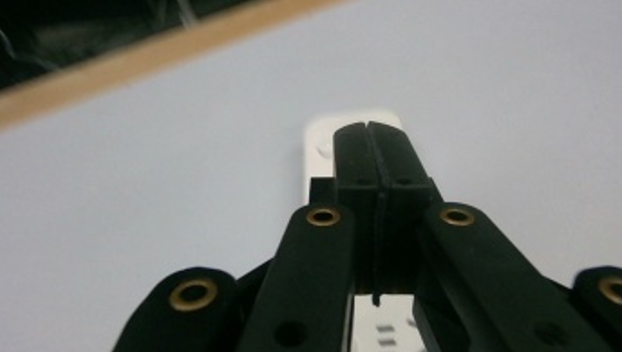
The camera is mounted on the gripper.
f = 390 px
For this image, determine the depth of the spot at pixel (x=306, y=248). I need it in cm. The camera is separated from the spot at pixel (x=306, y=248) by 7 cm.
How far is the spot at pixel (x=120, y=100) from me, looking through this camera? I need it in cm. The estimated depth of the spot at pixel (x=120, y=100) from the camera is 40 cm.
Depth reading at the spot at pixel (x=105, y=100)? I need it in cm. From where the picture was taken, the spot at pixel (x=105, y=100) is about 40 cm away.
